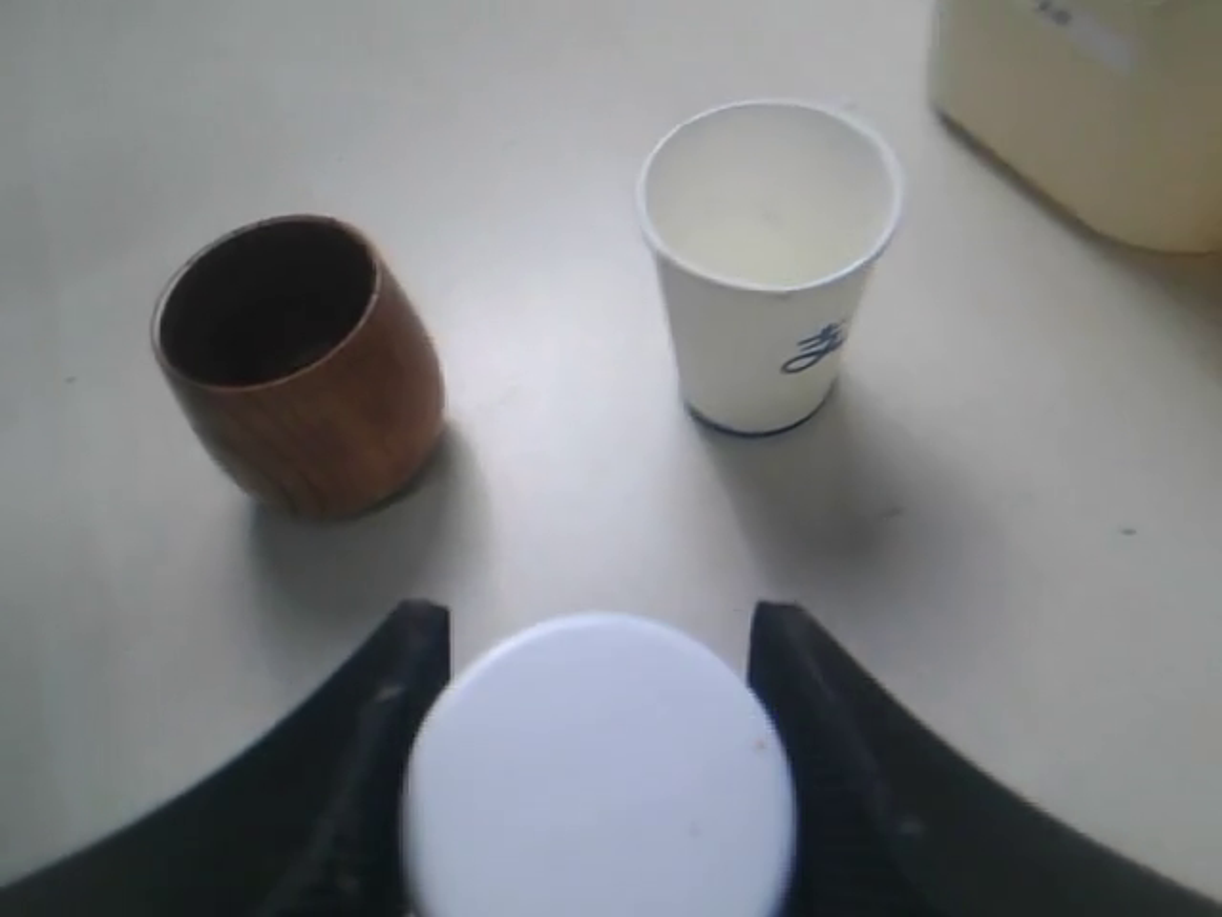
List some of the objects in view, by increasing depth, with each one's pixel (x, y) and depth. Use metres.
beige plastic container: [1112, 109]; 0.308 m
white paper cup: [764, 224]; 0.312 m
brown wooden cup: [293, 352]; 0.321 m

